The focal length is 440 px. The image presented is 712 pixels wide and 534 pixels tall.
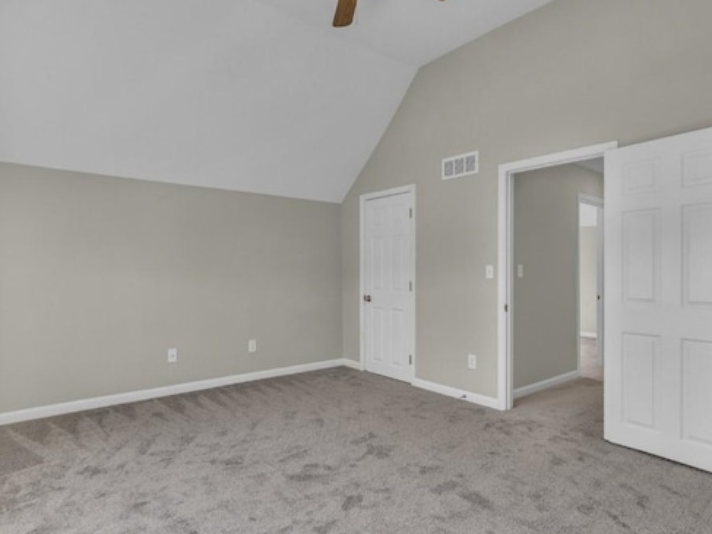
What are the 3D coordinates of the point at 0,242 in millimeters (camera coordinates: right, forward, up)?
(-2762, 3378, 192)

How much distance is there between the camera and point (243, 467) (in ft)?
8.73

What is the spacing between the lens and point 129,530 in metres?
2.00

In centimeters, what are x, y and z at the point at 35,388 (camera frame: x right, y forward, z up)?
(-259, 350, -98)

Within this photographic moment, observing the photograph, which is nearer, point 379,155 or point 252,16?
point 252,16

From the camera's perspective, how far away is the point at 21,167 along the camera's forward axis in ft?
11.4

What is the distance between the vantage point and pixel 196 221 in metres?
4.39

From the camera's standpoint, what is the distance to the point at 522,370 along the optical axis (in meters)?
4.24

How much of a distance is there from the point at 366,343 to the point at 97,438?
2869 mm

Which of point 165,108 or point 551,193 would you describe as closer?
point 165,108

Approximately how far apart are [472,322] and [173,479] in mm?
2673

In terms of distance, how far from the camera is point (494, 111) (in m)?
3.84

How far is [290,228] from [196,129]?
1.53 m

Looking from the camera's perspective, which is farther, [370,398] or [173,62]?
[370,398]

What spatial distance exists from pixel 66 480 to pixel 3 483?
1.11 feet

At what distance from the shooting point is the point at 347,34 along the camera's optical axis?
12.6ft

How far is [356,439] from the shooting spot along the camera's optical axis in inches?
122

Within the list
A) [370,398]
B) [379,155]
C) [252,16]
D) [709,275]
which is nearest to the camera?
[709,275]

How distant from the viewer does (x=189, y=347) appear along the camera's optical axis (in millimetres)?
4320

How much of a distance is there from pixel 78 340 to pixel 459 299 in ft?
11.0

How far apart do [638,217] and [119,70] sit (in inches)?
150

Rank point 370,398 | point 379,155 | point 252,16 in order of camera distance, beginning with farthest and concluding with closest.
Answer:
point 379,155 > point 370,398 > point 252,16

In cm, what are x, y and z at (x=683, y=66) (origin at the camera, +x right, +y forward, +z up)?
(204, 281, 125)
